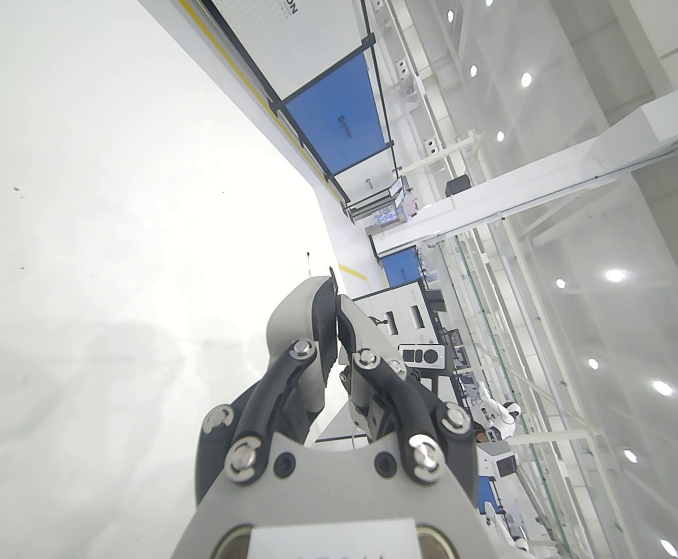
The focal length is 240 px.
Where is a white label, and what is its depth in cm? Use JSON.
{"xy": [375, 538], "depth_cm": 4.6}
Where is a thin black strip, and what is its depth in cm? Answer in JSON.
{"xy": [368, 41], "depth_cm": 187.5}
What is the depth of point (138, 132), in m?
0.23
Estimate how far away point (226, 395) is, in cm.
23.5
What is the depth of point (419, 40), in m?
3.75
